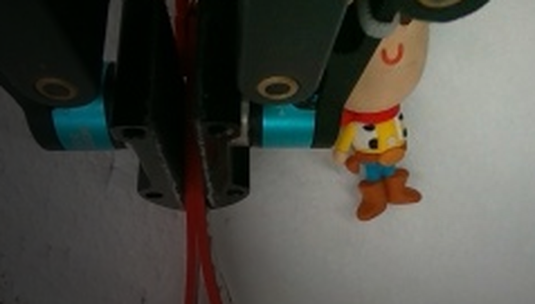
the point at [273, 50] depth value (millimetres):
64
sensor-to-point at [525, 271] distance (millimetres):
131
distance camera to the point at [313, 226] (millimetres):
118
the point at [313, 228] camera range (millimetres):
119
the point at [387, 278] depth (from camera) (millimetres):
124
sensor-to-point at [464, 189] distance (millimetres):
124
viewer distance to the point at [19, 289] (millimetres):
109
